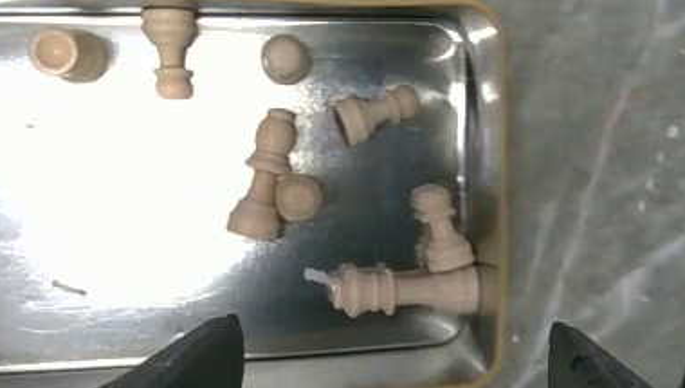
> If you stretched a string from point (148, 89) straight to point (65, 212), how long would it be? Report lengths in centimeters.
4.8 cm
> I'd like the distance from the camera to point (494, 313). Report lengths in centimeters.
24.6 cm
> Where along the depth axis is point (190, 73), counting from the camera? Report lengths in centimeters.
25.1 cm
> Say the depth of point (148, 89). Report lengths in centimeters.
26.0 cm
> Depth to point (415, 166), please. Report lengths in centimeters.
26.9 cm
